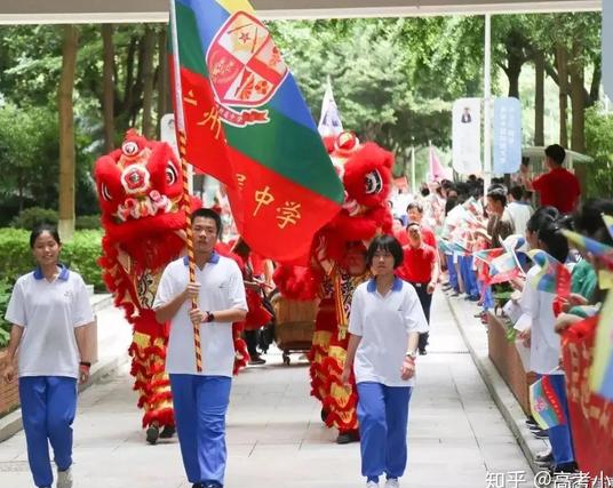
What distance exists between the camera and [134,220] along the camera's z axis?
12.9m

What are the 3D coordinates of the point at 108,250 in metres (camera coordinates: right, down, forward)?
(-1.67, 0.06, 13.23)

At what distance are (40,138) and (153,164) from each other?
29.1 meters

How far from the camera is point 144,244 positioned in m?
13.0

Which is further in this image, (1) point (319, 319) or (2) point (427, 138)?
(2) point (427, 138)

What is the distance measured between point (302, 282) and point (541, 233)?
4324mm

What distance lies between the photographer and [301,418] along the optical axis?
47.8 feet

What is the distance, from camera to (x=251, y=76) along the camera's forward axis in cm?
1156

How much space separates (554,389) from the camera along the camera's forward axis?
9.59 m

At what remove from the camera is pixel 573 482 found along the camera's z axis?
9554 millimetres

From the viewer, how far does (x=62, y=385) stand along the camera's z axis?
394 inches

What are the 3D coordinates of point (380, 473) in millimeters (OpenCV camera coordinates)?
(464, 1447, 9929)

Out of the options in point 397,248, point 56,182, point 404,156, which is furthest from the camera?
point 404,156

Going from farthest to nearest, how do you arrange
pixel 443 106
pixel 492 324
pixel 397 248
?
pixel 443 106 > pixel 492 324 > pixel 397 248

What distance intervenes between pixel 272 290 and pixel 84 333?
935cm

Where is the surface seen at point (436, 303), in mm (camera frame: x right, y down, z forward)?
(2439, 1117, 29615)

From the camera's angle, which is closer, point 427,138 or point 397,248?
point 397,248

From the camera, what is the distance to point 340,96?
5904cm

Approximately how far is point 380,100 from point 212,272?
50.7 metres

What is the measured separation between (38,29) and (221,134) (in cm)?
2451

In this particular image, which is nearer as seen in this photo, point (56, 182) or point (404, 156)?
point (56, 182)

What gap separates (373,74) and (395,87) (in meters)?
1.29

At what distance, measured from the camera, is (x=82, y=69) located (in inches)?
1472
